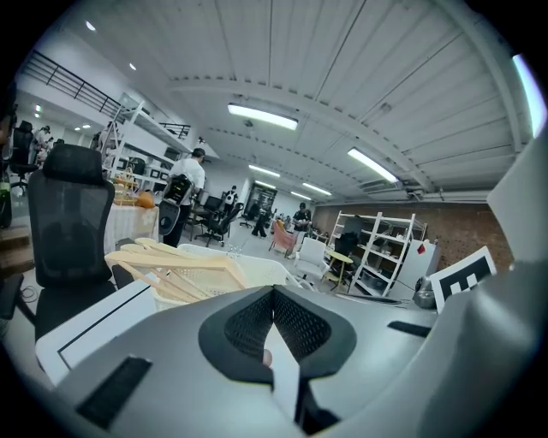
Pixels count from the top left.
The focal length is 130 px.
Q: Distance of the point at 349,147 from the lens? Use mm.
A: 2259 mm.
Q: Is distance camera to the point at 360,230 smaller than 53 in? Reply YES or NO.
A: NO.
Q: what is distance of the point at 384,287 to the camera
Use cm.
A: 231.9 cm.
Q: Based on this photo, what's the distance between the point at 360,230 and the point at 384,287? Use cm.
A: 152.5 cm.
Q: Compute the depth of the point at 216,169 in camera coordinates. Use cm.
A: 489.3 cm.
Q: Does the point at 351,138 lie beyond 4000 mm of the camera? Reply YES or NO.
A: NO.
